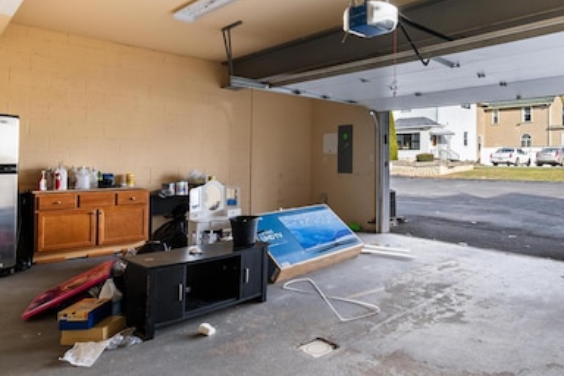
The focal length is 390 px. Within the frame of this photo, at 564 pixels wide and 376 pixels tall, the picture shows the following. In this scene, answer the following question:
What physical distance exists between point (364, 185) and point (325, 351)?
517cm

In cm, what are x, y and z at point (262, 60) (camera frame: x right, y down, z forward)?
(-28, -210, 645)

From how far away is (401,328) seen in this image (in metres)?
3.25

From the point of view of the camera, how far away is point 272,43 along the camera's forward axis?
6.00m

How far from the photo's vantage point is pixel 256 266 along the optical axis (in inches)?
157

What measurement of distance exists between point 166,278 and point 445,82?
176 inches

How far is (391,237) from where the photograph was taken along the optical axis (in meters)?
6.97

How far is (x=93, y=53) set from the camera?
6426 millimetres

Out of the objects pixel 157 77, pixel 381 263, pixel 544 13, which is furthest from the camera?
pixel 157 77

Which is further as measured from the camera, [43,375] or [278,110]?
[278,110]

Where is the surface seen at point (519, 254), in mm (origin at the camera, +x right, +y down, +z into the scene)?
(3516, 997, 5389)

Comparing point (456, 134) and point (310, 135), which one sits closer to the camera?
point (310, 135)

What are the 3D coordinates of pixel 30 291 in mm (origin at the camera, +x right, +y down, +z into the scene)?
(-2547, 1045, 4792)

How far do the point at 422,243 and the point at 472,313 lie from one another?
2999 mm

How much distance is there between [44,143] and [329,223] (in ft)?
13.7

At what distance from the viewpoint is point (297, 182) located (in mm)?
8810

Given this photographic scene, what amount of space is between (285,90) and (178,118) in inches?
78.0

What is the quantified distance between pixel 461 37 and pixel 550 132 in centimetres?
2226

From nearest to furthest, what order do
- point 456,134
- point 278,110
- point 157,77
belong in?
point 157,77
point 278,110
point 456,134

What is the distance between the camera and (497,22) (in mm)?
3241

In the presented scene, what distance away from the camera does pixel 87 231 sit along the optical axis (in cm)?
602

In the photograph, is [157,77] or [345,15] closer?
[345,15]

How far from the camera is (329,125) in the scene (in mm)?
8509
